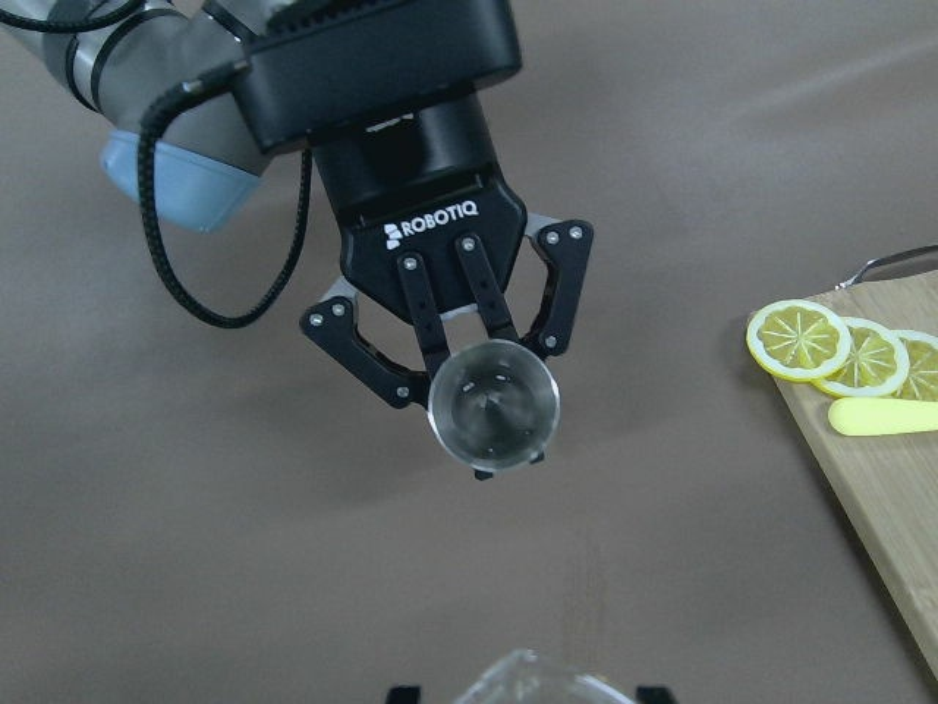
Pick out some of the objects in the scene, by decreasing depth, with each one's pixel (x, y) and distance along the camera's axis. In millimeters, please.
lemon slice: [792, 339]; 417 mm
lemon slice: [878, 363]; 398 mm
yellow knife: [847, 415]; 382 mm
wooden cutting board: [887, 487]; 368 mm

